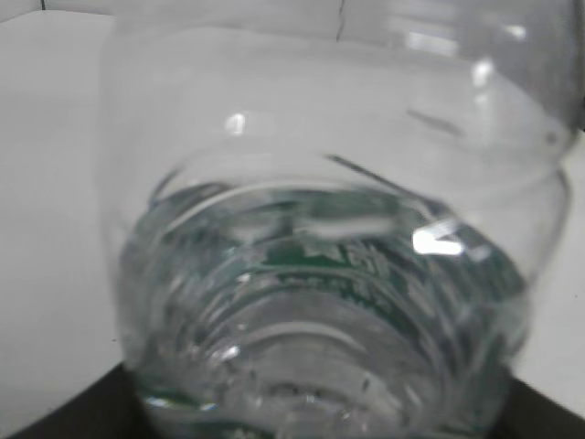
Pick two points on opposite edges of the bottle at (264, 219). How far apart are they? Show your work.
Real span: about 26.9 cm
Opposite edges: (103, 219), (564, 219)
Span in pixels = 564 - 103 = 461 px
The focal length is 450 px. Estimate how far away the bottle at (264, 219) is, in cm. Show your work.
Distance from the camera = focal length * real span / span in pixels = 450 * 26.9 / 461 = 26.3 cm
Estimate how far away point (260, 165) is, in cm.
30.5
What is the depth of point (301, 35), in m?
0.627
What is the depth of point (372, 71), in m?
0.513
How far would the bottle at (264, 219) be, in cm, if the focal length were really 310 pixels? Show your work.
Distance from the camera = focal length * real span / span in pixels = 310 * 26.9 / 461 = 18.1 cm
